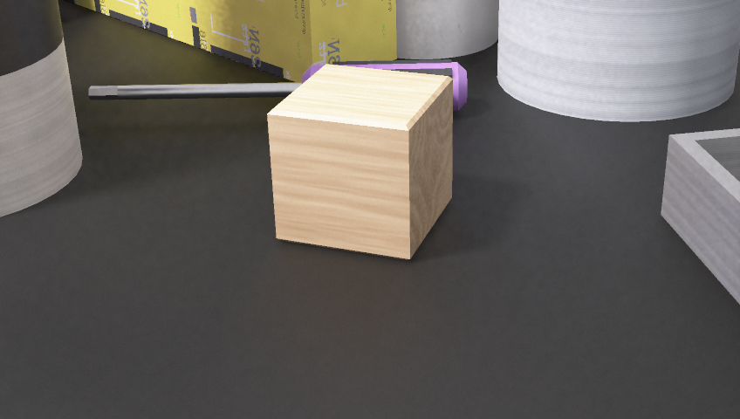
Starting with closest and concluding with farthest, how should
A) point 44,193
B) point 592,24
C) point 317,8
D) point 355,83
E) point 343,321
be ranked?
point 343,321
point 355,83
point 44,193
point 592,24
point 317,8

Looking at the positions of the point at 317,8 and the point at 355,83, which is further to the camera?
the point at 317,8

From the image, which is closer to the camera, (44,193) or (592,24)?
(44,193)

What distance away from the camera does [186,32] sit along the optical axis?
17.37 inches

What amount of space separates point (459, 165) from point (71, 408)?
0.148 meters

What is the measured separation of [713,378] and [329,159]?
4.14 inches

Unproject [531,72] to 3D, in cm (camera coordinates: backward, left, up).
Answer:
(-37.0, -5.5, 4.6)

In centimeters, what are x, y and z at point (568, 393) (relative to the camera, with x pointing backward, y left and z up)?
(-23.0, -4.2, -3.8)

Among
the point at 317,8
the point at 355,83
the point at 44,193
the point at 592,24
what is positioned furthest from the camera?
the point at 317,8

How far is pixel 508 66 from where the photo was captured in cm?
38.2

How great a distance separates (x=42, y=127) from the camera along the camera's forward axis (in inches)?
12.33

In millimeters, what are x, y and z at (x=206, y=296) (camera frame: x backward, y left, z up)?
(-269, 40, -21)

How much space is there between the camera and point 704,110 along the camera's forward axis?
0.366 metres

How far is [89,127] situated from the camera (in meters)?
0.368

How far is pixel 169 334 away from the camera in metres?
0.254

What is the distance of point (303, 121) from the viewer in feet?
0.897

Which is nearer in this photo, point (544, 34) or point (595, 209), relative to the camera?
point (595, 209)

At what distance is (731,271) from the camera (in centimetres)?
26.1

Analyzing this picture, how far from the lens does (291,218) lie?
288 mm

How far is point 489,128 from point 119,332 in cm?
15.2

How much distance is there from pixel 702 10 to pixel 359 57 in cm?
12.4

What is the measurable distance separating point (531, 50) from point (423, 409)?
17.5 centimetres

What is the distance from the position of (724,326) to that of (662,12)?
0.129 m
